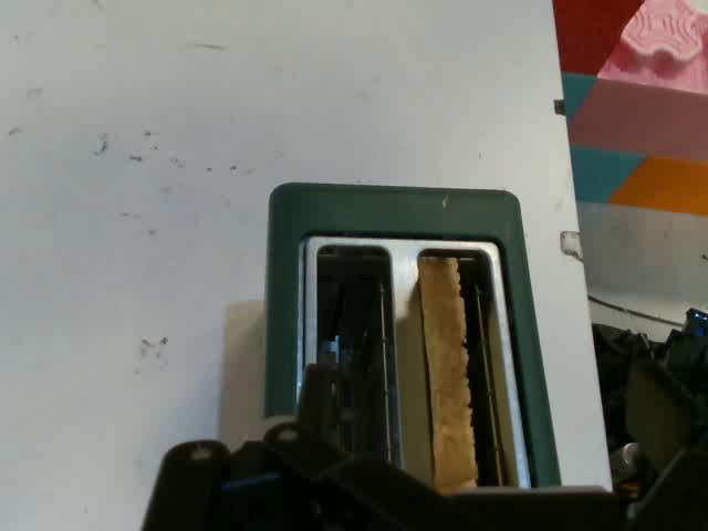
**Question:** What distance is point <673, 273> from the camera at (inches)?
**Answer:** 45.2in

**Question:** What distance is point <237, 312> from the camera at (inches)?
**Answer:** 18.0in

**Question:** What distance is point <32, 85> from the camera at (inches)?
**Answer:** 20.3in

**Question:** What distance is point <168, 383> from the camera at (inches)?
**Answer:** 17.0in

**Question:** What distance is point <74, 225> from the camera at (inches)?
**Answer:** 18.6in

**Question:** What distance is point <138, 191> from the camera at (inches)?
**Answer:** 19.2in

